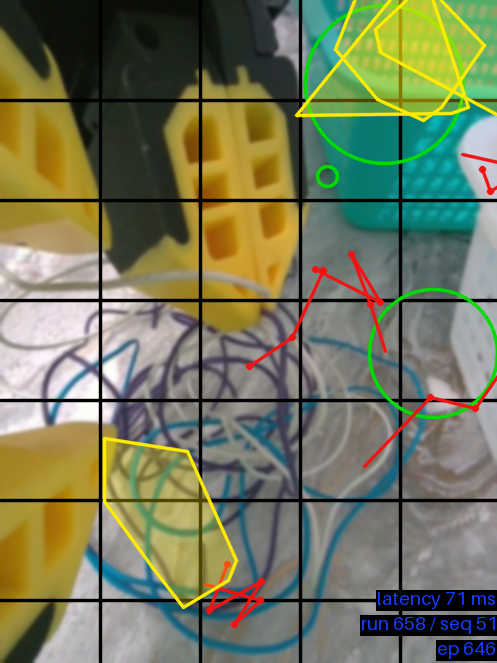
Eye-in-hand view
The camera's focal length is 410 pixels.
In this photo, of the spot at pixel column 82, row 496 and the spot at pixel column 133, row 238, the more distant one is the spot at pixel column 133, row 238.
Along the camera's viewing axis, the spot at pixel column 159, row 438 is 0.183 m out.
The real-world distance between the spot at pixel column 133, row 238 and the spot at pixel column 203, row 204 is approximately 0.021 m.
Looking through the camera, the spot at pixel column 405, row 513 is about 0.171 m away.
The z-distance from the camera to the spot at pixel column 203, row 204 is 0.108 m.
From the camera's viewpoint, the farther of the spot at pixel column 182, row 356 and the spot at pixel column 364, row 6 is the spot at pixel column 364, row 6.
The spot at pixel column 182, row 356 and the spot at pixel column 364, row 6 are 0.349 m apart.
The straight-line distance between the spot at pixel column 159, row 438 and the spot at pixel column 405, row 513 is 0.112 m.
